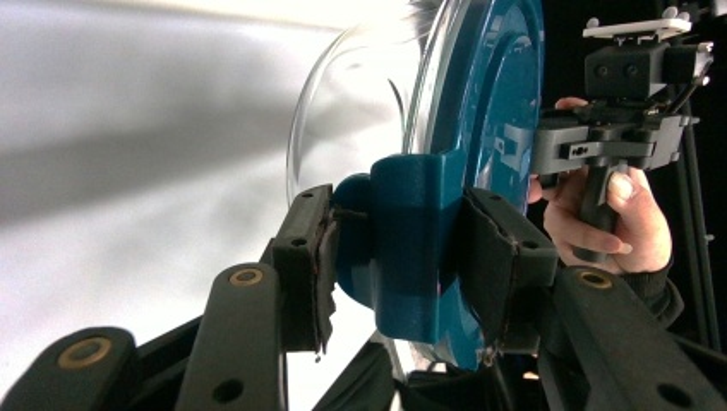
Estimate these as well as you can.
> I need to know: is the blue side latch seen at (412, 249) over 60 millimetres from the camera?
yep
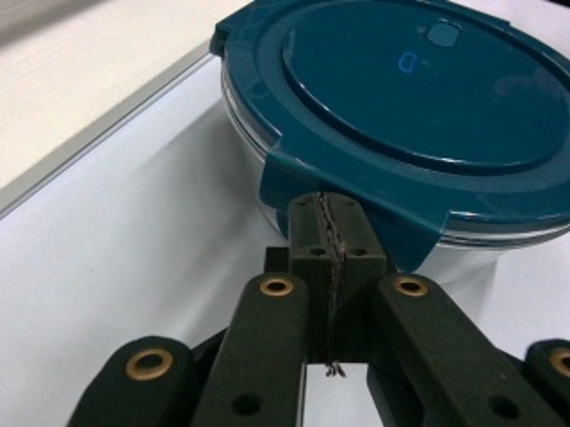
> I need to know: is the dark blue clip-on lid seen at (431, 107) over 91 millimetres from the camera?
yep
